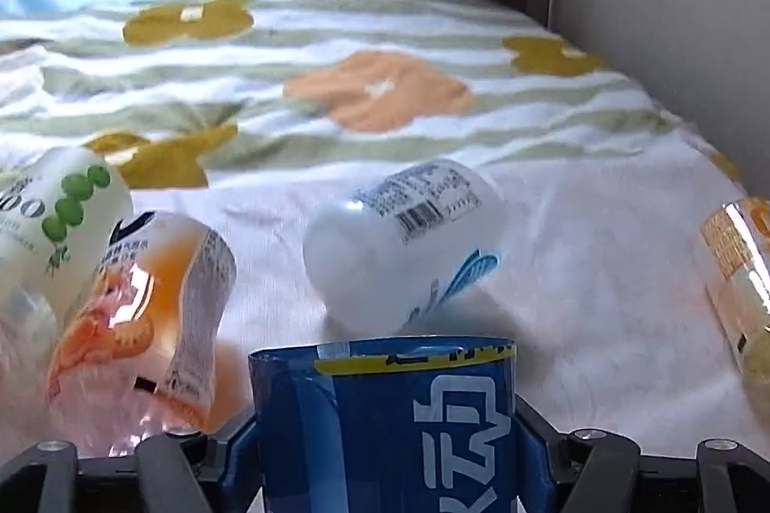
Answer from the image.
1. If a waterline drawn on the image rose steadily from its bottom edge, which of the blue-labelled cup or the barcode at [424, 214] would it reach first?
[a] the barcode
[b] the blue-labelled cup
[b] the blue-labelled cup
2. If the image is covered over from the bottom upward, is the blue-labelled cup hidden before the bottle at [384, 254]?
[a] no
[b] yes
[b] yes
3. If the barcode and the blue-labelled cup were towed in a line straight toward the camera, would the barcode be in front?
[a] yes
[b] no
[b] no
